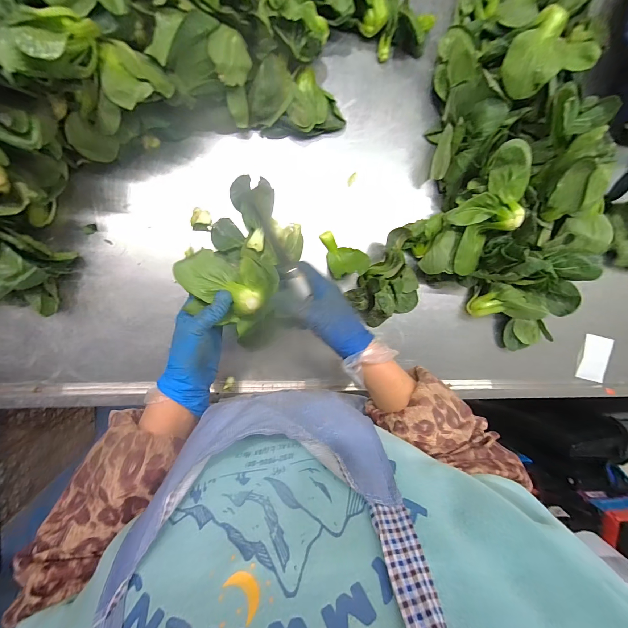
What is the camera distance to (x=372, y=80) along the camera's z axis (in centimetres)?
44.3

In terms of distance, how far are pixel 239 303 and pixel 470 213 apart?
348mm

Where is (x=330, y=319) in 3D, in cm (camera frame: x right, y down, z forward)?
(1.8, 0.5, 32.2)

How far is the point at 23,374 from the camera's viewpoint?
15.91 inches

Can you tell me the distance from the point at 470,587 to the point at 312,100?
53.3 centimetres

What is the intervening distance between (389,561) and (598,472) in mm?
1164

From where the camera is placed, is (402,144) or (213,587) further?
(402,144)

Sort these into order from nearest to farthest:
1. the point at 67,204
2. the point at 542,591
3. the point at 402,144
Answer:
1. the point at 542,591
2. the point at 67,204
3. the point at 402,144

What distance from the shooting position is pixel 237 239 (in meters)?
0.427

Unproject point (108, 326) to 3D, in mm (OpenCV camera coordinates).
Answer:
(-305, 18, 421)

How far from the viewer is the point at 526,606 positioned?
15.7 centimetres

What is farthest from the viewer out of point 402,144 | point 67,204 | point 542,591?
point 402,144

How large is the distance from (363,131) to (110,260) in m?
0.433

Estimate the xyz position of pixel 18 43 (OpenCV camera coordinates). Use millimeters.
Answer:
(-247, -226, 233)

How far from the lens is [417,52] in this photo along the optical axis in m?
0.441

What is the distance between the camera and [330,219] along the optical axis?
497 mm

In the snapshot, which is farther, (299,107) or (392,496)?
(299,107)

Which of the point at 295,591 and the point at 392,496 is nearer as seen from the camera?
the point at 295,591

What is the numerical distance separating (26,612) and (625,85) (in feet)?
2.753

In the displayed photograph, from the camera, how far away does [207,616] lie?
154 millimetres

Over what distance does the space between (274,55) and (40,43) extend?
0.853 feet

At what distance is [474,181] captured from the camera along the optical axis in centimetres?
43.6

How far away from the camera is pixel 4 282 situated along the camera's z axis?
1.080ft
